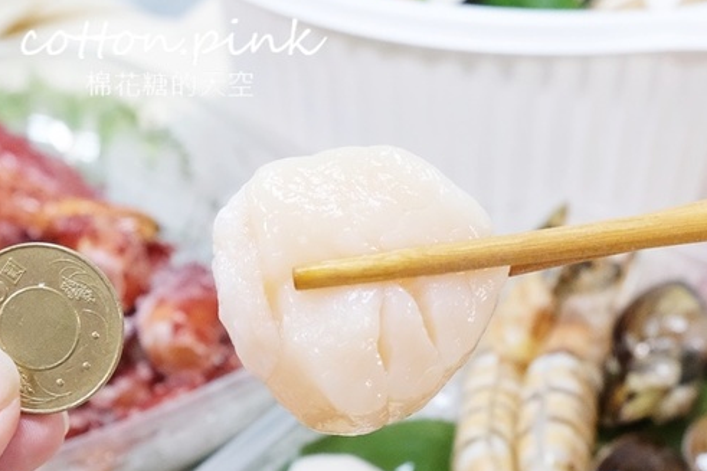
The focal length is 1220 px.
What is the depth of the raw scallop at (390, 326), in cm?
21.1
